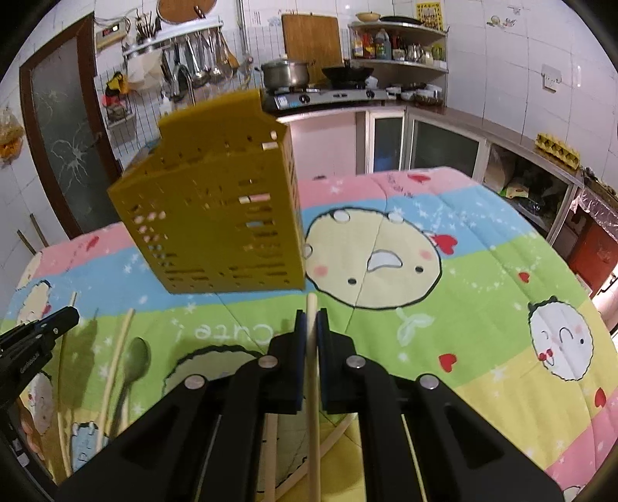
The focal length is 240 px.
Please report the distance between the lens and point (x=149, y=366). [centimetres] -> 15.4 cm.
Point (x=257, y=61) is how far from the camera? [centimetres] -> 110.3 cm.
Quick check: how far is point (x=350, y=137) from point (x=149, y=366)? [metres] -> 1.343 m.
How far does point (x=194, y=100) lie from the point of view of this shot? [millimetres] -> 1040 mm.
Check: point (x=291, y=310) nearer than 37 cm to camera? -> Yes.
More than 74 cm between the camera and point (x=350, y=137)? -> Yes.
